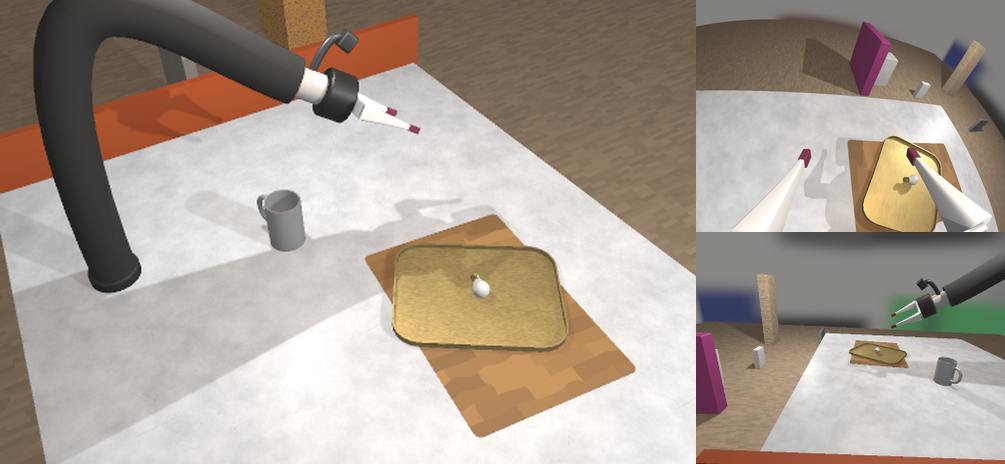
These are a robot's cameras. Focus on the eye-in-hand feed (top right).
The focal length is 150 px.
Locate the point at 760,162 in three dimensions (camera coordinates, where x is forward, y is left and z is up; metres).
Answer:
(0.312, 0.213, -0.111)

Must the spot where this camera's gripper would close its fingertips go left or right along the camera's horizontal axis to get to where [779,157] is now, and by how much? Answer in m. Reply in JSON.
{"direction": "left", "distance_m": 0.180}

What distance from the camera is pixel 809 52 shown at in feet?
7.917

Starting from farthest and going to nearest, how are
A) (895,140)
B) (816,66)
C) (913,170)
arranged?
(816,66) > (895,140) > (913,170)

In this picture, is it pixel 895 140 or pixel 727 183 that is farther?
pixel 895 140

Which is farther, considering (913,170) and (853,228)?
(913,170)

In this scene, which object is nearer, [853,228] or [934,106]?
[853,228]

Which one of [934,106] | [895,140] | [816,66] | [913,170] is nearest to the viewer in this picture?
[913,170]

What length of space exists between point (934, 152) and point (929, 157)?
46mm

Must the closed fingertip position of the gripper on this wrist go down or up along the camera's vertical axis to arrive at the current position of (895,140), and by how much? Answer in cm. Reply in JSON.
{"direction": "down", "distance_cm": 3.9}

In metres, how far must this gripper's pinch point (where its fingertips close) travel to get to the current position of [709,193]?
0.362

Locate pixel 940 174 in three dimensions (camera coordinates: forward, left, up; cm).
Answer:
(41.1, -28.9, -18.8)

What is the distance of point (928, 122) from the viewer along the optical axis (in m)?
0.588

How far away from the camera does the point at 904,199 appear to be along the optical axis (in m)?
0.340

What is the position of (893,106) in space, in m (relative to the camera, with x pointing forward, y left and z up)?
(0.587, -0.168, 0.037)

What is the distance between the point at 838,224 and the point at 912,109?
51.1 cm

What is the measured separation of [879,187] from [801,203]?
0.190 metres

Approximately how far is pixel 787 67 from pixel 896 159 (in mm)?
2018

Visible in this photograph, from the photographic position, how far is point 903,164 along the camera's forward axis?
0.415 m

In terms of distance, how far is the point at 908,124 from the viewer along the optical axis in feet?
1.780

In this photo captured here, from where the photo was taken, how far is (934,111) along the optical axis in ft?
2.166

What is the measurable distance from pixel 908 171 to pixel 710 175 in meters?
0.526

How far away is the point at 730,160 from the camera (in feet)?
0.936

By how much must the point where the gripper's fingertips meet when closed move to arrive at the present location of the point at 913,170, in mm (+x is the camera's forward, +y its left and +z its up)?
(257, -176, -123)

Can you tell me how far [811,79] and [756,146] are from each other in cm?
169.9

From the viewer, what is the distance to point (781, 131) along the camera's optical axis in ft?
1.260

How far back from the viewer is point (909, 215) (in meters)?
0.312
